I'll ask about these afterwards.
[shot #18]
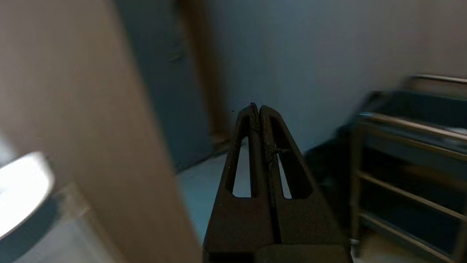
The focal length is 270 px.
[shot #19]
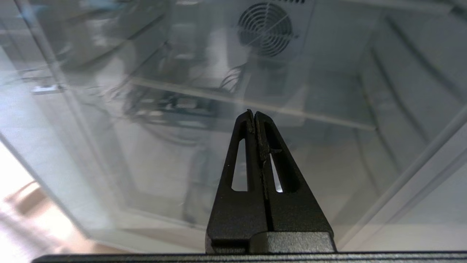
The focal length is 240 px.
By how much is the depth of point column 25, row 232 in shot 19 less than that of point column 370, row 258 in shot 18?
3.8ft.

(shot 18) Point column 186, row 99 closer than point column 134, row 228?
No.

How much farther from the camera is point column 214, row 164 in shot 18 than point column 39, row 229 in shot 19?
6.4ft.

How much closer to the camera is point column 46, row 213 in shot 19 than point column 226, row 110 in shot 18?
6.7ft.

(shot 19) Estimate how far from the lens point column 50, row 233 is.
Approximately 1.1ft.

